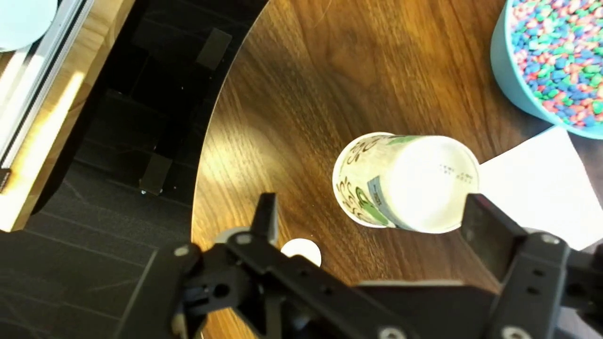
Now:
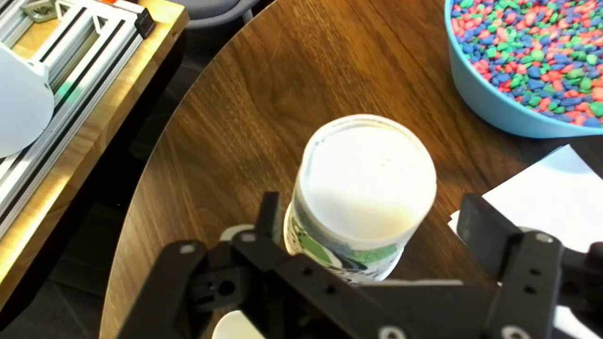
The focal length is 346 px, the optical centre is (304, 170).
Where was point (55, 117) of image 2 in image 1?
[60, 8]
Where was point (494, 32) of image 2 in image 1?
[541, 21]
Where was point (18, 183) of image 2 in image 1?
[36, 80]
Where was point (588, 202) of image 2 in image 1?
[561, 171]
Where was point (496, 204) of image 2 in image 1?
[496, 168]
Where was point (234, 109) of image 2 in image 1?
[291, 61]
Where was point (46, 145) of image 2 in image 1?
[57, 39]
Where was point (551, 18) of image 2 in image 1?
[591, 6]
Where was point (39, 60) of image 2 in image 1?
out of view
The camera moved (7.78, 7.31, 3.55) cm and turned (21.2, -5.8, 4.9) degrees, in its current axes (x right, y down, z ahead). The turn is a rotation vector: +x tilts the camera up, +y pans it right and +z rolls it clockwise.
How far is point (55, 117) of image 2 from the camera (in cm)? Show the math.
In image 1: (60, 8)
Lens distortion: small
With the camera's turn undone = (60, 8) rotated by (-21.2, 5.8, -4.9) degrees = (120, 168)
Shift in x = 120 − 55 = 65 px
Pixels from centre = 120 − 304 = -184 px
Depth = (focal length × move right − pixels from centre × move ahead) / shift = (346 × 7.78 − (-184) × 3.55) / 65 = (2691.88 − (-653.2)) / 65 = 3345.08 / 65 = 51.5 cm
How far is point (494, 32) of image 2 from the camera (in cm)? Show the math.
In image 1: (541, 21)
Lens distortion: small
With the camera's turn undone = (541, 21) rotated by (-21.2, 5.8, -4.9) degrees = (562, 132)
Shift in y = 132 − 32 = 100 px
Pixels from centre = 132 − 170 = -38 px
Depth = (focal length × move down − pixels from centre × move ahead) / shift = (346 × 7.31 − (-38) × 3.55) / 100 = (2529.26 − (-134.9)) / 100 = 2664.16 / 100 = 26.6 cm
